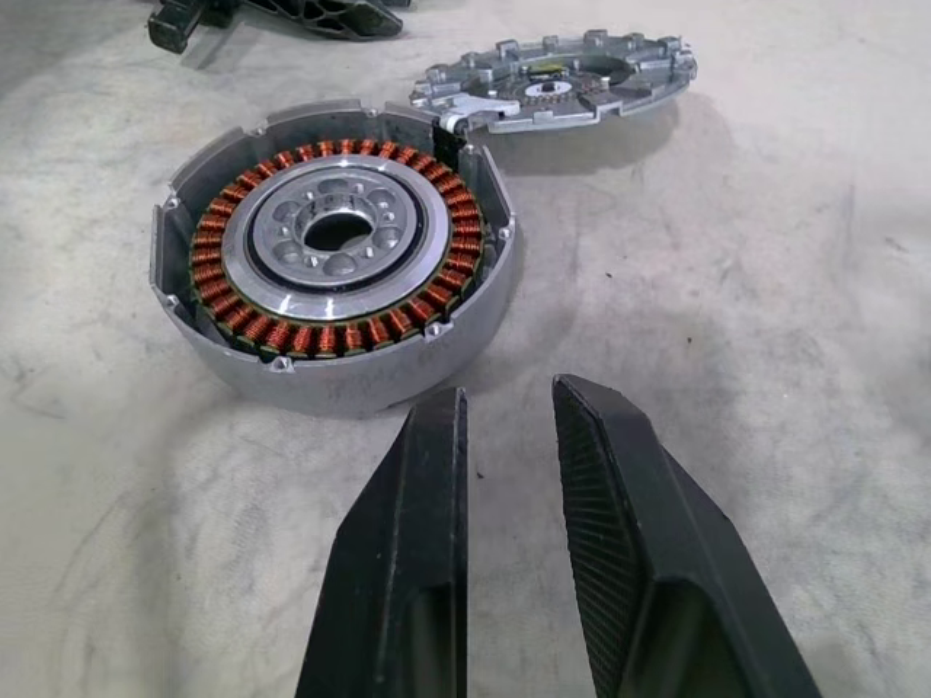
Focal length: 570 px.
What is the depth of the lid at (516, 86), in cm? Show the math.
Real span ≈ 8.7 cm
Edges: (410, 98), (695, 66)
Span in pixels = √((695 - 410)² + (98 - 66)²) = 287 px
Distance from the camera = focal length · real span / span in pixels = 570 · 8.7 / 287 = 17.3 cm
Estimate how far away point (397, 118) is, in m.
0.166
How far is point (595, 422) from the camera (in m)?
0.079
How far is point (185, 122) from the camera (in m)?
0.204
